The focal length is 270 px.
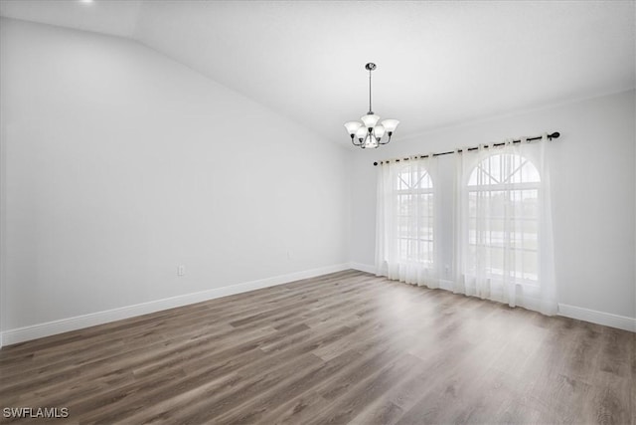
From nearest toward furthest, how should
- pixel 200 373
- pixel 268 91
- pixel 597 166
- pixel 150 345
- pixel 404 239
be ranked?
pixel 200 373 → pixel 150 345 → pixel 597 166 → pixel 268 91 → pixel 404 239

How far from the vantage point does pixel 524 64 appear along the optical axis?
2.91 metres

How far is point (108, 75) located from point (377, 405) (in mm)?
4469

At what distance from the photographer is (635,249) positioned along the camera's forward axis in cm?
298

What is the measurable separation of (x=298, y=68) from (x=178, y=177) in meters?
2.25

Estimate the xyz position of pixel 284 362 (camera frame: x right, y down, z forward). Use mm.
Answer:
(-296, 1332, 2381)

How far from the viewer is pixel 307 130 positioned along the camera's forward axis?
5.39 m

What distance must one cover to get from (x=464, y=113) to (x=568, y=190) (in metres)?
1.68

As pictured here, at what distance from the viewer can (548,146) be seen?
3.54 m

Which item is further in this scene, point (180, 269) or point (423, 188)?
point (423, 188)

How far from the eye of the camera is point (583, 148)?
130 inches

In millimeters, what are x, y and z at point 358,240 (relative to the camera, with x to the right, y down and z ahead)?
(907, 627, 6043)

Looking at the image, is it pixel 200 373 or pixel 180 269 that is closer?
pixel 200 373

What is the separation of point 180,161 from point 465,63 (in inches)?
150

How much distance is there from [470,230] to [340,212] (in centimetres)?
264

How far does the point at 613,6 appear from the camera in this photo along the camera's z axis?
2.16m

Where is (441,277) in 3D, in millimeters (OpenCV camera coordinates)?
(2115, 1104, 4586)

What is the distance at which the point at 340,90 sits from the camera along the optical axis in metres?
3.96

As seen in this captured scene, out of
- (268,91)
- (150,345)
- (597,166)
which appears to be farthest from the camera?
(268,91)

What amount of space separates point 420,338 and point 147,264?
3.45 meters

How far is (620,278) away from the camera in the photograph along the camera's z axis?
3074 mm

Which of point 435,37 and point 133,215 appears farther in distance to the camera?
point 133,215

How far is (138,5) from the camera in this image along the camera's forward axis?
292 centimetres
